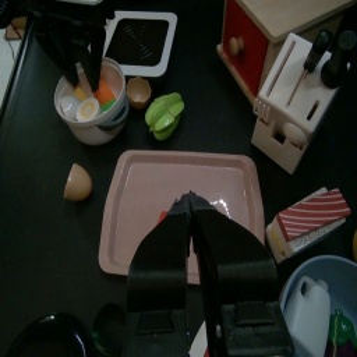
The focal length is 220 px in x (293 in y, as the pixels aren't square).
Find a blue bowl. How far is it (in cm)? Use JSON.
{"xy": [345, 283], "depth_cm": 22.8}
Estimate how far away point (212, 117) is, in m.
0.370
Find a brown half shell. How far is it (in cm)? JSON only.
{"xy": [78, 181], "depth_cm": 29.5}
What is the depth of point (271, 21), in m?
0.284
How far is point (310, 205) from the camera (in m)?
0.232
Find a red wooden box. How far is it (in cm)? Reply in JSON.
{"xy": [278, 28], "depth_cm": 27.8}
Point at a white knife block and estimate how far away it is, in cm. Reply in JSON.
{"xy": [294, 91], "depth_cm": 23.5}
